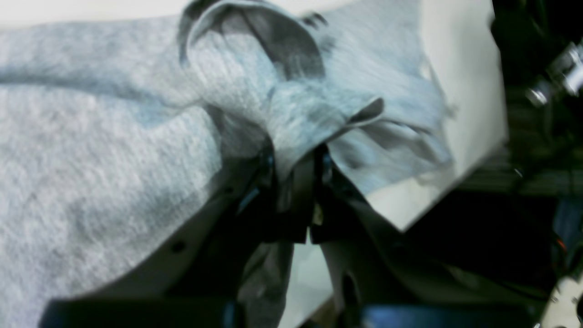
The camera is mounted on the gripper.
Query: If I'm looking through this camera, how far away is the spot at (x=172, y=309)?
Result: Roughly 0.038 m.
